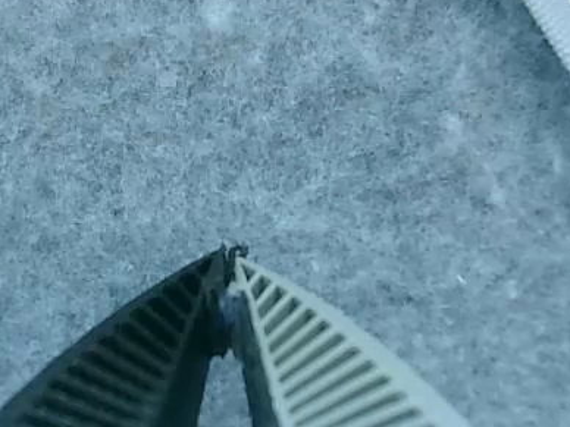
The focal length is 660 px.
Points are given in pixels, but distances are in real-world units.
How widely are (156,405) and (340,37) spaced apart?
0.085m

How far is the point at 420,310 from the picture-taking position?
135 millimetres

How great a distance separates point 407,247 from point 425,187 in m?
0.013

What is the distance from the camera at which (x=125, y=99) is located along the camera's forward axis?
14.4cm

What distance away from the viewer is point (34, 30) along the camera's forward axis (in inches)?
5.82

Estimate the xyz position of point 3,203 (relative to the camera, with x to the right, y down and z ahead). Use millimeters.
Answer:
(-63, -2, 145)

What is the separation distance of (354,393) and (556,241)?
0.062m

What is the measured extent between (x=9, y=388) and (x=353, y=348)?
8.2 cm

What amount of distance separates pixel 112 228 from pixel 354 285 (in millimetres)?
53

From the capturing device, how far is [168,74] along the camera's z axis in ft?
0.472

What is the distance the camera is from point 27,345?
0.142m

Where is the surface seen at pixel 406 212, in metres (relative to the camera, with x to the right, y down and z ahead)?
(0.025, 0.000, 0.137)

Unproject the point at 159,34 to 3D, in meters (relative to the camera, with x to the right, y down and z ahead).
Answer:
(-0.028, -0.040, 0.145)

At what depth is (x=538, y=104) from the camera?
5.35 inches

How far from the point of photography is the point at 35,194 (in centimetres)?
14.5

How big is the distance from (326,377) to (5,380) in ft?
0.267

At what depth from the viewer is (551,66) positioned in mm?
136

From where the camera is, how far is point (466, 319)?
5.28 inches
